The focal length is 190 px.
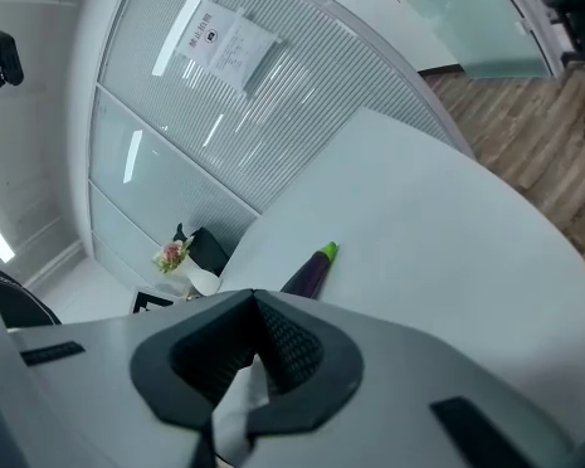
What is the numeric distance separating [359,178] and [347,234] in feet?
0.515

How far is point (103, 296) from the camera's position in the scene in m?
2.371

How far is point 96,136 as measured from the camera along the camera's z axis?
987 mm

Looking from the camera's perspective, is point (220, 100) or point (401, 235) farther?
point (220, 100)

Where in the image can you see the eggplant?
[307, 273]

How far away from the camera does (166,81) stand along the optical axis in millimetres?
735

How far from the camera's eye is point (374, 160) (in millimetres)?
392

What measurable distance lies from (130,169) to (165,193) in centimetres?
40.7

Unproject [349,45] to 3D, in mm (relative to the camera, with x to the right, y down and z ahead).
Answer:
(296, -817, 604)

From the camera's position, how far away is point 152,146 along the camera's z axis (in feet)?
3.331

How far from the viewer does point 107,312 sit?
230.3cm

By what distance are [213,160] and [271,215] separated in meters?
0.526

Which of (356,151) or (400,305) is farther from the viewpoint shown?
(356,151)

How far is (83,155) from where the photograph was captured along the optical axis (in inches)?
42.74

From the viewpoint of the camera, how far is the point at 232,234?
54.92 inches

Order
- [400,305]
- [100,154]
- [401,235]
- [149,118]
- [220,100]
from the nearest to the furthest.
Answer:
[400,305] → [401,235] → [220,100] → [149,118] → [100,154]

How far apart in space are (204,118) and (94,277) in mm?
3725

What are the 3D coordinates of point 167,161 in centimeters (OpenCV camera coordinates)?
(-86.0, -48.5, 107.8)
